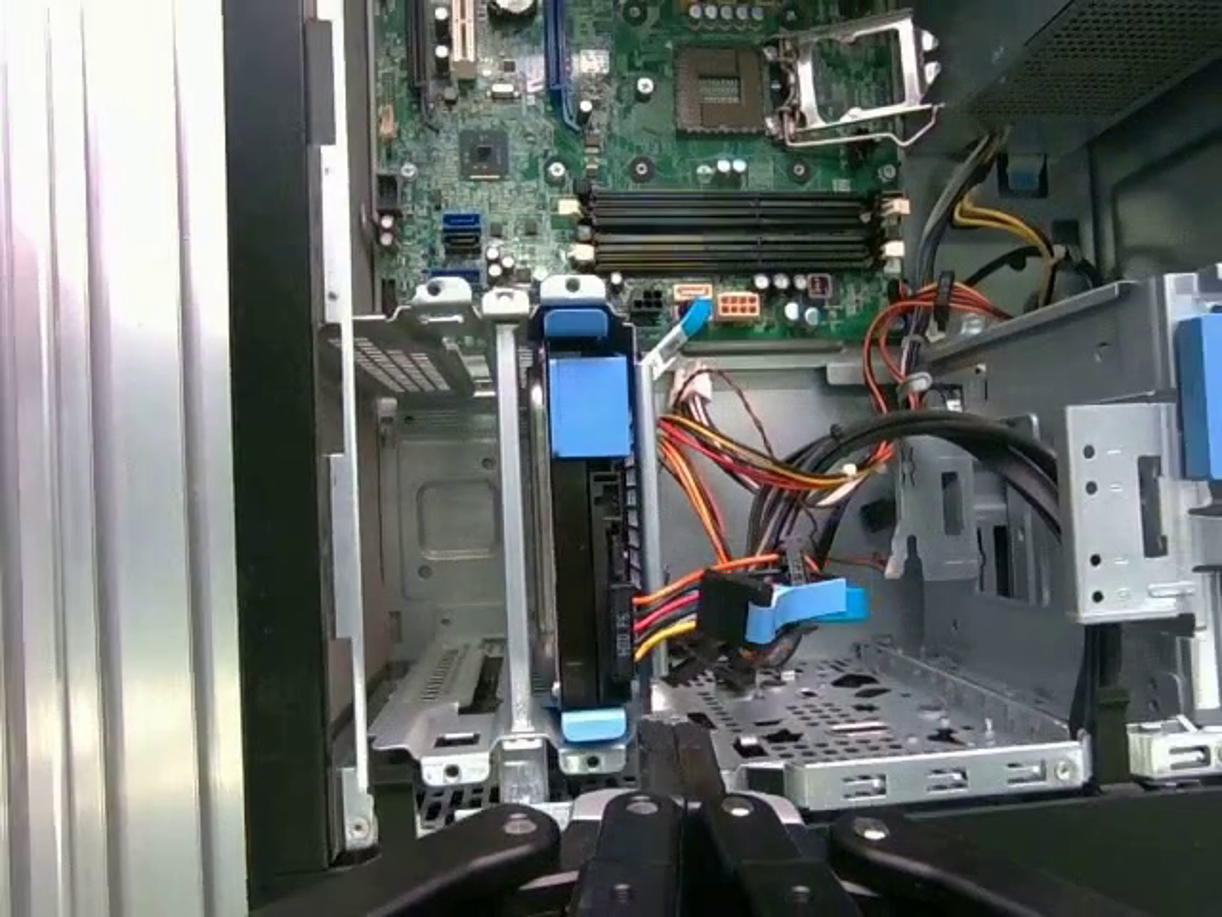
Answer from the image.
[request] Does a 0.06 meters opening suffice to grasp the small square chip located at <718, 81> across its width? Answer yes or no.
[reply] Yes.
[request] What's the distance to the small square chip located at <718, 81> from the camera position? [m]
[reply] About 0.353 meters.
